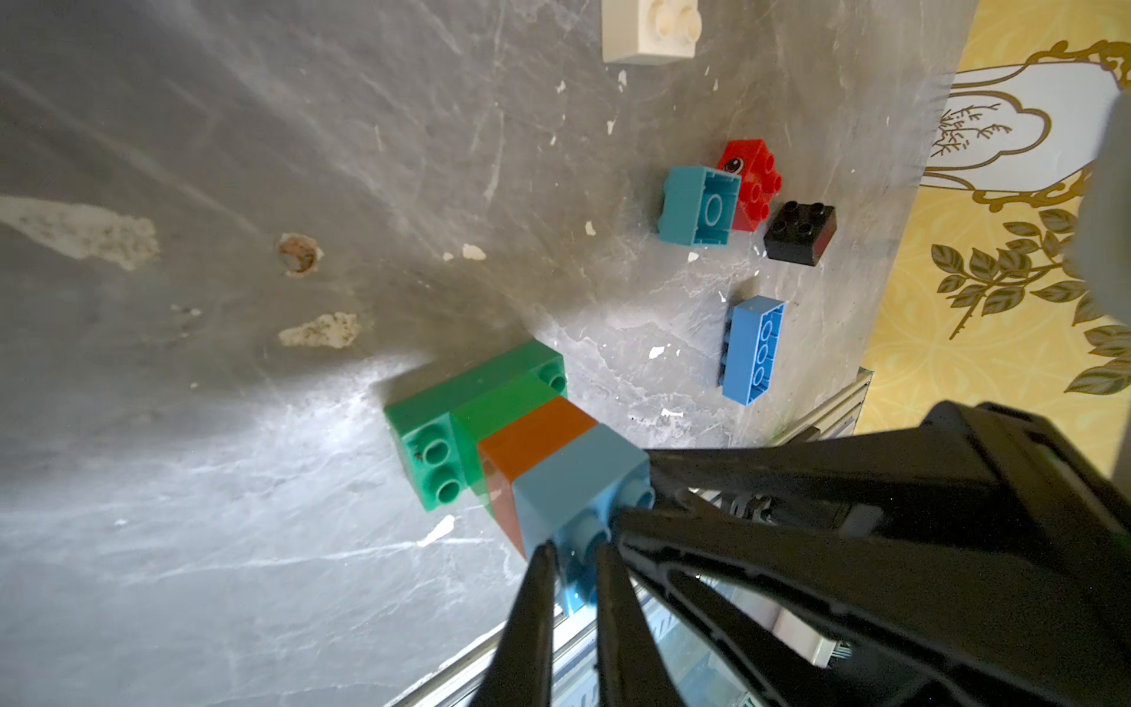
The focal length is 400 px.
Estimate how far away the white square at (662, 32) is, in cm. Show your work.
True size: about 3.6 cm
Edge pixels: (602, 32), (701, 32)
Size in pixels = 701 - 602 = 99 px
Depth = focal length * true size / size in pixels = 400 * 3.6 / 99 = 14.5 cm
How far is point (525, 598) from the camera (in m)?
0.07
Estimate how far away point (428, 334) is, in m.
0.14
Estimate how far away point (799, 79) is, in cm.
23.9
